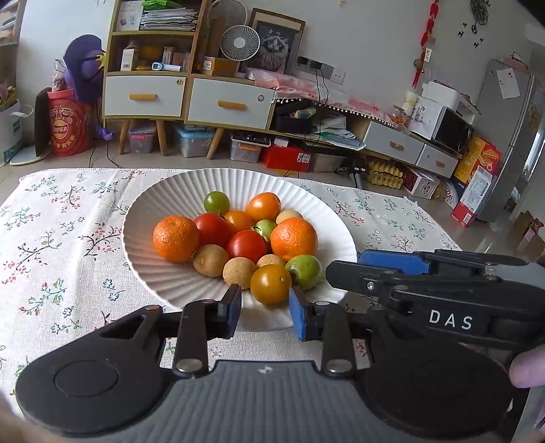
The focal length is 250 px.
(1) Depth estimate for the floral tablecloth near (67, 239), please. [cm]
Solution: 20.4 centimeters
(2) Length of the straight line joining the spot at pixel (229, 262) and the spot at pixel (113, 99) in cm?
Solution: 106.5 centimeters
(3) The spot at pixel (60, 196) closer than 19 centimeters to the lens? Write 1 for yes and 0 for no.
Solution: 0
